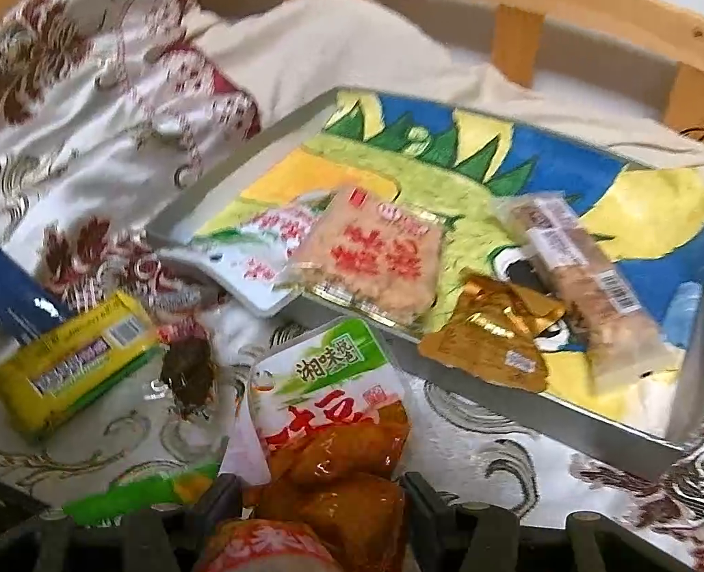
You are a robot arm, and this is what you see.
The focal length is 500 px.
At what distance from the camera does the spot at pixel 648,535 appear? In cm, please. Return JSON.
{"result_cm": 16.5}
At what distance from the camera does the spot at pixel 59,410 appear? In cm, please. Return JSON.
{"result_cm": 23.3}
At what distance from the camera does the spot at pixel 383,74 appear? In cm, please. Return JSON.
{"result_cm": 48.9}
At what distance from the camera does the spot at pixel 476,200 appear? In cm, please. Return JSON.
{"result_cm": 38.0}
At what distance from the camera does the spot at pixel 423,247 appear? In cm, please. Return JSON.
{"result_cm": 30.5}
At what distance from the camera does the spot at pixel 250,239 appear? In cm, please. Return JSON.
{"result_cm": 29.0}
